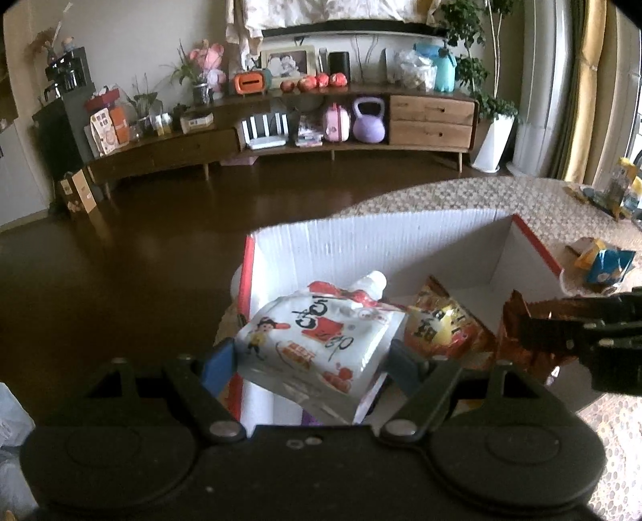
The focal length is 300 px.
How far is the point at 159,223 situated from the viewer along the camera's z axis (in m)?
1.474

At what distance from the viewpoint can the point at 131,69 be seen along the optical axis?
1418 millimetres

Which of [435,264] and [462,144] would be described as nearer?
[435,264]

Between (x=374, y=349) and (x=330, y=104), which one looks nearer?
(x=374, y=349)

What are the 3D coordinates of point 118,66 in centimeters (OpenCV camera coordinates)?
(-139.0, -146.6, 138.1)

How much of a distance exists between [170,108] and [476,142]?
2.002 meters

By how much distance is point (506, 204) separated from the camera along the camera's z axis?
0.474 meters

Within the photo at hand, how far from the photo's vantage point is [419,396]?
0.239 feet

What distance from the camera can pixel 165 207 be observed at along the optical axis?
157.7cm

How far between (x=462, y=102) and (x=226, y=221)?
1422mm

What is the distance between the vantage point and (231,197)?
1559 millimetres

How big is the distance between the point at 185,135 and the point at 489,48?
6.227ft

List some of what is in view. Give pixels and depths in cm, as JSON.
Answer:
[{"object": "red-edged white cardboard box", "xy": [361, 244], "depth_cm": 28.7}]

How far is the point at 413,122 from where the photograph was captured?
1425mm

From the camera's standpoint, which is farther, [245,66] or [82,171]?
[82,171]

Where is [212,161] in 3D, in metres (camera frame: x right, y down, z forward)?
(-0.617, -0.677, 1.648)

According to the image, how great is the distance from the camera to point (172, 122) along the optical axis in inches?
61.12

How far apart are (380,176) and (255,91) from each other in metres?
0.859
